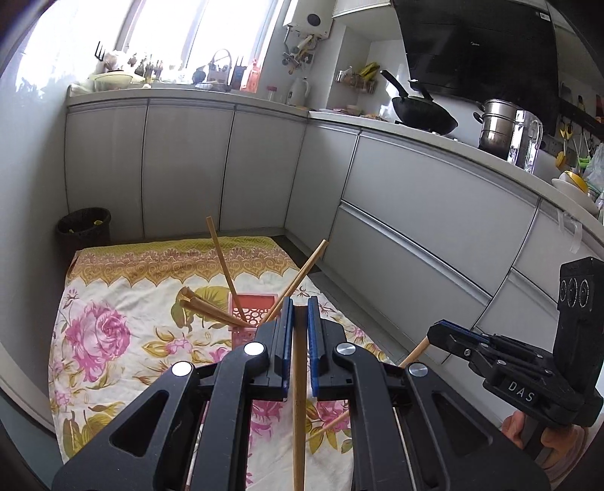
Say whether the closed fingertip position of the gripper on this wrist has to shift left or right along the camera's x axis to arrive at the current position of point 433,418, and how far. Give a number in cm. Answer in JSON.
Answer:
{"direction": "right", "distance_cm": 3.5}

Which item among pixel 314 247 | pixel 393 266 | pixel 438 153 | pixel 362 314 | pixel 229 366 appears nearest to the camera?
pixel 229 366

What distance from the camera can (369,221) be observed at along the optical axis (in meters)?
0.885

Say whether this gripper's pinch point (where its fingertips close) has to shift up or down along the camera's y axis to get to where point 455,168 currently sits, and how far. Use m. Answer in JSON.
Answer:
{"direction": "up", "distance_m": 0.275}

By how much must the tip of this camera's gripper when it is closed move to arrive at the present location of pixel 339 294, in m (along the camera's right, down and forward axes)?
(0.181, 0.191, 0.948)

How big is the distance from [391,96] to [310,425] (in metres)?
1.650

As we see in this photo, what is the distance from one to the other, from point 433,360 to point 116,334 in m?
0.927

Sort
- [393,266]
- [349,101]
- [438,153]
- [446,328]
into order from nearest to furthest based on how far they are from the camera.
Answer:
[446,328] < [438,153] < [393,266] < [349,101]

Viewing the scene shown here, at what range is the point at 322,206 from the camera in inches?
43.29

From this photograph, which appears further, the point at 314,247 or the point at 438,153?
the point at 314,247

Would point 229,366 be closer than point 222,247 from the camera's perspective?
Yes

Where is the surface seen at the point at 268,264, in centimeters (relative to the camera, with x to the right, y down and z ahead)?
(-8.5, 4.6, 60.2)

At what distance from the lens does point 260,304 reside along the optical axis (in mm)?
360

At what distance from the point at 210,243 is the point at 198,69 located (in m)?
1.312

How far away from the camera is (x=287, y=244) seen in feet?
4.515

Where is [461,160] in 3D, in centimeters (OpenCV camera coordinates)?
(48.3, -26.2, 54.5)

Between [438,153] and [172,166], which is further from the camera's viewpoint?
[172,166]

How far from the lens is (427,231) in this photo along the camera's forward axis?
68.6 cm

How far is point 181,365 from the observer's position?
6.6 centimetres

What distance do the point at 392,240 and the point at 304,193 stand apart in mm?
563

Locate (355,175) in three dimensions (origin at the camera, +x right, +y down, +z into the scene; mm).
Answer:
(221, -294, 913)

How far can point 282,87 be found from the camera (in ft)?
4.502

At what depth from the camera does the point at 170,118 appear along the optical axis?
748 millimetres

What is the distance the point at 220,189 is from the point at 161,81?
2.987 ft

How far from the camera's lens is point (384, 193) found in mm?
811

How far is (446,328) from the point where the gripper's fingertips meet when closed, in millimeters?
114

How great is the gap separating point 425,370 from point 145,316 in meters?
0.450
